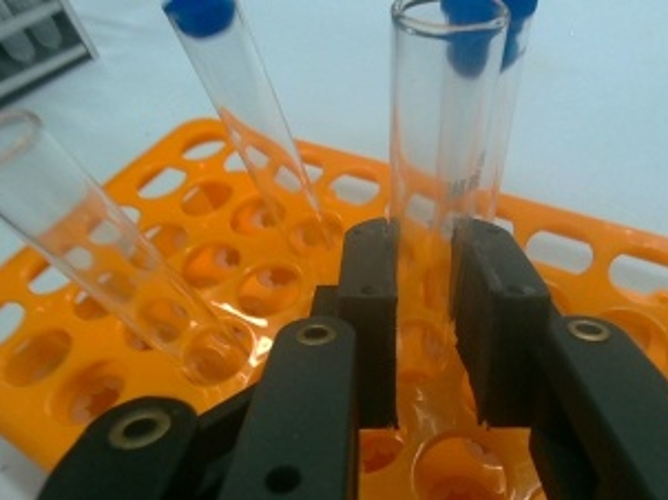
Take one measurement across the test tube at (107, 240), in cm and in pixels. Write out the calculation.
Actual span ≈ 1.5 cm
Edges: (75, 280), (127, 217)
Span in the image = sqrt((127 - 75)^2 + (280 - 217)^2) = 82 px
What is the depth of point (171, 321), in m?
0.10
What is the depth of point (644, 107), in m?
0.25
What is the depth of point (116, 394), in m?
0.12
